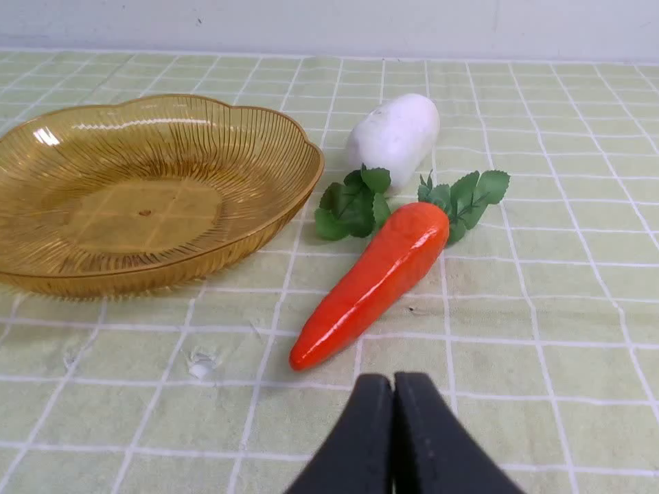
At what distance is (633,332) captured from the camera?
0.330 meters

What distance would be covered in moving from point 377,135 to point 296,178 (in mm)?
67

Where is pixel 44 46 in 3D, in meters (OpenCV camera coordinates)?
(-0.343, -0.242, 0.786)

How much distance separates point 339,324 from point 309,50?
523 millimetres

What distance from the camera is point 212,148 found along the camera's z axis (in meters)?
0.506

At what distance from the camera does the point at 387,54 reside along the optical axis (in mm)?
752

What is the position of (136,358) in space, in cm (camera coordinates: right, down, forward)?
(-9.9, 5.8, 32.9)

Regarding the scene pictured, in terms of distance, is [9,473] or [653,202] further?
[653,202]

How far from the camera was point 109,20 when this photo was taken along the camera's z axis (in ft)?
2.497

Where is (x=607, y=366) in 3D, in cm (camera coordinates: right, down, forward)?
(14.1, 6.1, 30.8)

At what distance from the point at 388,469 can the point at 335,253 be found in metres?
0.316

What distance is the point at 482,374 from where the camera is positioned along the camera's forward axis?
307mm

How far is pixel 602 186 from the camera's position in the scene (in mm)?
469

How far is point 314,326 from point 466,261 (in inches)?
4.96

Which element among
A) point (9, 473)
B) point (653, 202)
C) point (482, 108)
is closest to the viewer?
point (9, 473)

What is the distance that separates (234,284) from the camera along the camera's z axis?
0.378 m

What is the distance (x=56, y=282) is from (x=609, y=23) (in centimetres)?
65.7

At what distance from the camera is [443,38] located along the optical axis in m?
0.735

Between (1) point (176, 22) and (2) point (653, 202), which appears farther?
(1) point (176, 22)

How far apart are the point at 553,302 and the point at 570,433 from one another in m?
0.096

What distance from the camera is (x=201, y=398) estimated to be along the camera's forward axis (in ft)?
0.992

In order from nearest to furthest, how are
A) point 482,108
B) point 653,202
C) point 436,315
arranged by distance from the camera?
point 436,315 < point 653,202 < point 482,108

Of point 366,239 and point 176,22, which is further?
point 176,22
